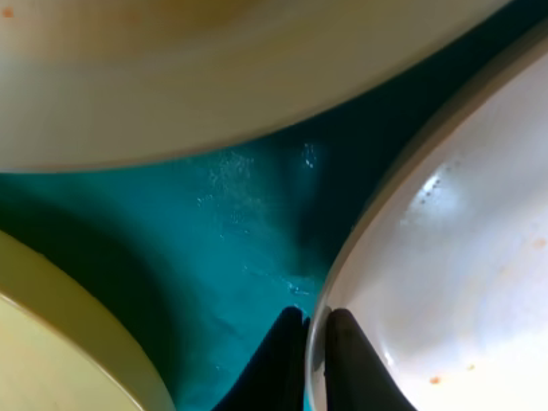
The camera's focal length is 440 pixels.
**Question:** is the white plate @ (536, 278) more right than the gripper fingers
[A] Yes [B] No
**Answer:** A

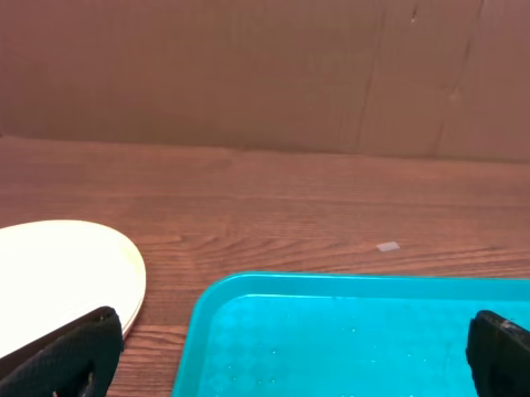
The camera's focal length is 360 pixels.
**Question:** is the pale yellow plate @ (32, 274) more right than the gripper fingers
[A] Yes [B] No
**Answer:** B

